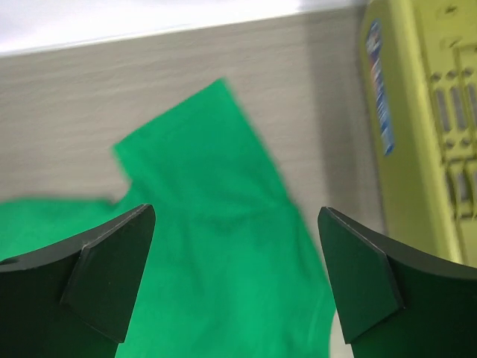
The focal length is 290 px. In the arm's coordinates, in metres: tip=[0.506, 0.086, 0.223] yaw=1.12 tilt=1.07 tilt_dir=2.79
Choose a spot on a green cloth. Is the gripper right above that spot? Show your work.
Green cloth: pixel (234, 285)
Where the gripper would land: (264, 226)
Error right in the image ≈ -0.035 m
Error up in the image ≈ -0.067 m
Image right, in the arm's axes = (cos(yaw), sin(yaw)) = (cos(1.12), sin(1.12)) = (0.436, 0.900)
Image up, in the arm's axes = (-sin(yaw), cos(yaw)) = (-0.900, 0.436)
Move = error right × image right + error up × image up = -0.035 × (0.436, 0.900) + (-0.067) × (-0.900, 0.436) = (0.045, -0.061) m
Goal = tip + move = (0.506, 0.086) + (0.045, -0.061) = (0.551, 0.025) m
Length of the move = √(0.045² + (-0.061)²) = 0.076 m
Lined up (within 0.02 m)? 0.076 ≥ 0.02, so no
